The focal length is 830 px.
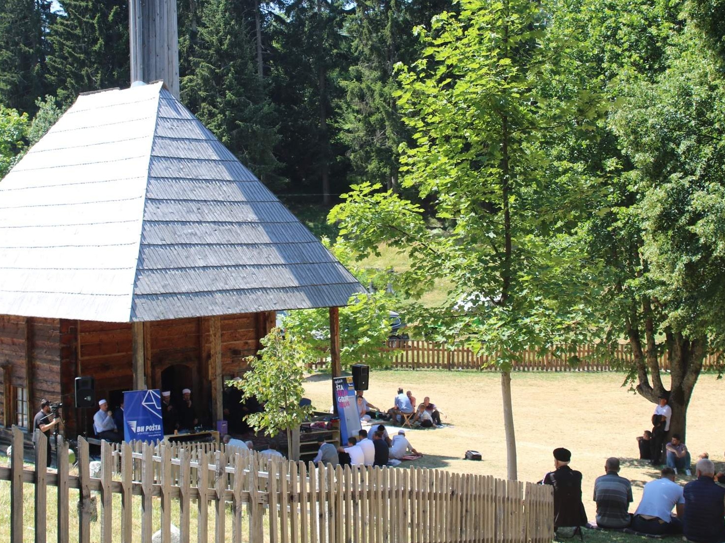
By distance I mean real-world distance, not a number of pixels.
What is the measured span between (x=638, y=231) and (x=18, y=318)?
12690 mm

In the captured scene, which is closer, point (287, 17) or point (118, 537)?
point (118, 537)

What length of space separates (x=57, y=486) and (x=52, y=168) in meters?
14.3

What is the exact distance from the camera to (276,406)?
43.9ft

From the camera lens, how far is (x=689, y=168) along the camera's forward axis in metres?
14.1

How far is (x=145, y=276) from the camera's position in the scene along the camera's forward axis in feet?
47.4

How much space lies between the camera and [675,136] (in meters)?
14.7

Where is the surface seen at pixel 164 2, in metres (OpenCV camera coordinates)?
(-4.74, -6.45, 19.89)

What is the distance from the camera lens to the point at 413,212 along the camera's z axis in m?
11.3

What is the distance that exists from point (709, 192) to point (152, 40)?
534 inches

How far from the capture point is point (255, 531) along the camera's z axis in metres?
6.97

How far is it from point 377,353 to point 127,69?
4983 centimetres

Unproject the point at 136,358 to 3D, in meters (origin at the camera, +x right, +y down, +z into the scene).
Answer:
(-3.90, 1.51, 14.32)

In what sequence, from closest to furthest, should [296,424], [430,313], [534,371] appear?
1. [430,313]
2. [296,424]
3. [534,371]

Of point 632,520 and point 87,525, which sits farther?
point 632,520

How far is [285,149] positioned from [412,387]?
34153 millimetres

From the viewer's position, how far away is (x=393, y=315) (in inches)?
449

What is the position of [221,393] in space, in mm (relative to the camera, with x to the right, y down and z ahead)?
(-2710, 2337, 15934)

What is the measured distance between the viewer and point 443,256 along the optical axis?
35.7ft

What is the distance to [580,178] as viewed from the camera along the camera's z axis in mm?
11011

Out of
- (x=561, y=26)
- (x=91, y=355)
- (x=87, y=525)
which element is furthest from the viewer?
(x=561, y=26)

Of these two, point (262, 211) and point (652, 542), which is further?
point (262, 211)

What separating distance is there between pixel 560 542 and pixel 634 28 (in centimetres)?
1362
